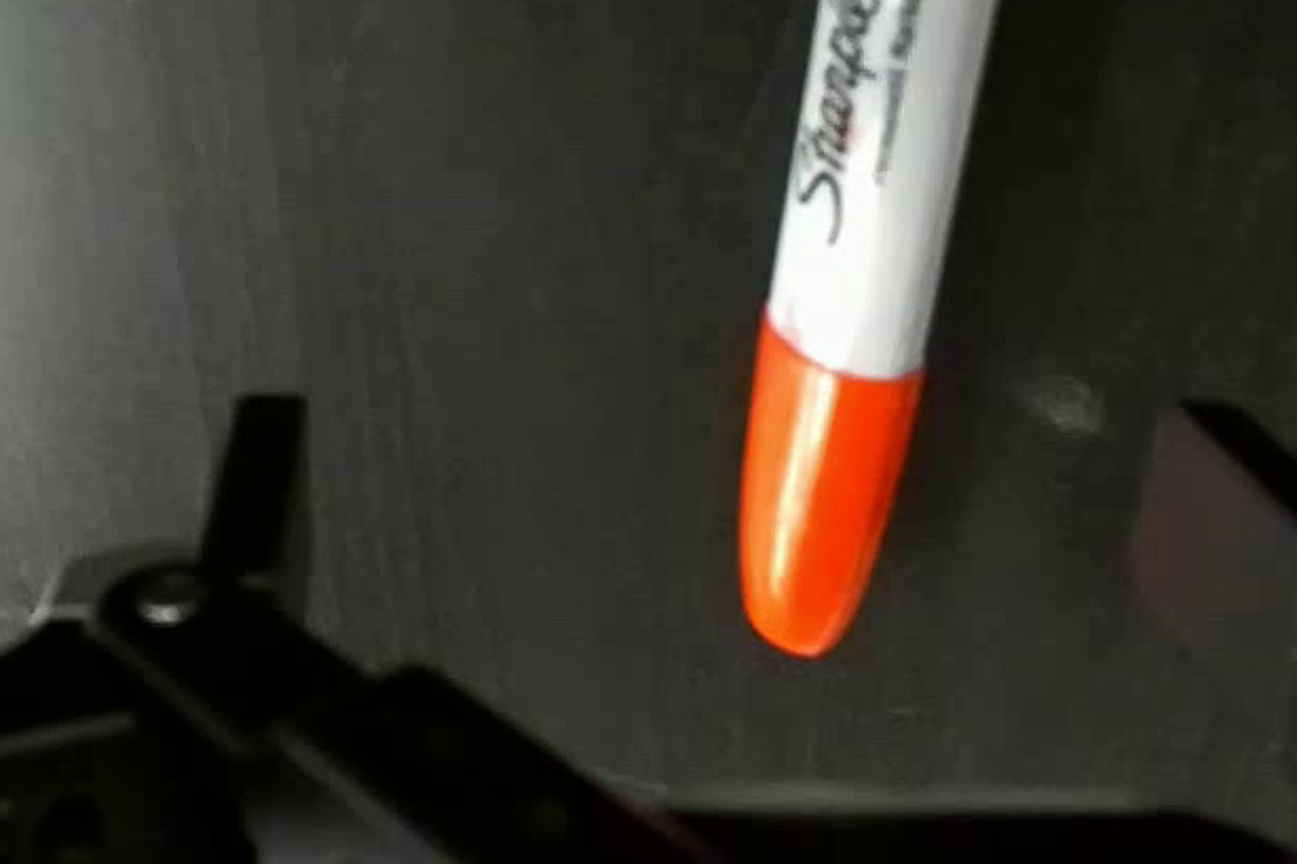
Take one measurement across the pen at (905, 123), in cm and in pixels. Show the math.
Actual size ≈ 1.9 cm
Edges: (799, 106), (970, 134)
Apparent size = √((970 - 799)² + (134 - 106)²) = 173 px
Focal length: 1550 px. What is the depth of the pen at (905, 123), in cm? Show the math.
Distance = focal length · actual size / apparent size = 1550 · 1.9 / 173 = 17.0 cm
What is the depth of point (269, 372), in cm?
22.7
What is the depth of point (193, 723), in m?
0.10
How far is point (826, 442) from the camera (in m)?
0.20
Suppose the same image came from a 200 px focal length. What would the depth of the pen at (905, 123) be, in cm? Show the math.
Distance = focal length · actual size / apparent size = 200 · 1.9 / 173 = 2.2 cm
